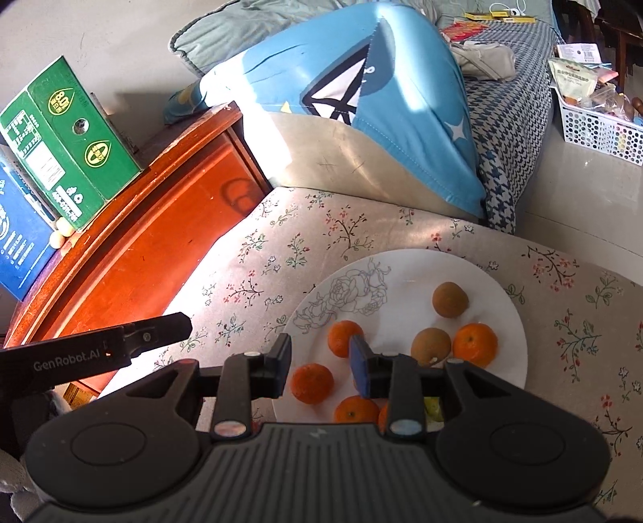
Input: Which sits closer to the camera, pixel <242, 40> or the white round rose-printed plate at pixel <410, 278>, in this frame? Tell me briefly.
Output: Should be the white round rose-printed plate at pixel <410, 278>.
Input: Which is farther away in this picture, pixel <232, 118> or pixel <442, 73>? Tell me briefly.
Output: I think pixel <232, 118>.
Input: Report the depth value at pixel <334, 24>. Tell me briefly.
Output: Its depth is about 19.3 centimeters.
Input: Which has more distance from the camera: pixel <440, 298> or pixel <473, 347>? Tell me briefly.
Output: That's pixel <440, 298>.
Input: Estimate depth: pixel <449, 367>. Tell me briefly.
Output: About 8.1 centimeters from the camera.
